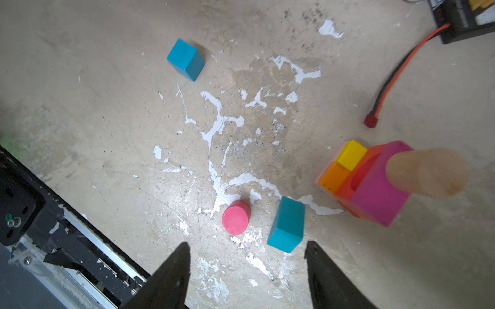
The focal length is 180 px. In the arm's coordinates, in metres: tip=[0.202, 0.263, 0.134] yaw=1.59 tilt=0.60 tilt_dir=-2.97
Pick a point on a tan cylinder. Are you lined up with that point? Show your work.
Tan cylinder: pixel (432, 173)
Where the gripper would land, going straight down: (255, 209)
Error right in the image ~ 0.115 m
Error up in the image ~ 0.040 m
Image right, in the arm's axes = (cos(yaw), sin(yaw)) = (cos(1.59), sin(1.59)) = (-0.019, 1.000)
Image up, in the arm's axes = (-sin(yaw), cos(yaw)) = (-1.000, -0.019)
Move = error right * image right + error up * image up = 0.115 * (-0.019, 1.000) + 0.040 * (-1.000, -0.019) = (-0.042, 0.114) m
Goal = tip + move = (0.202, 0.263) + (-0.042, 0.114) = (0.160, 0.377) m
Distance to move = sqrt((-0.042)**2 + 0.114**2) = 0.121 m
Lined up (within 0.02 m)? 0.121 >= 0.02, so no
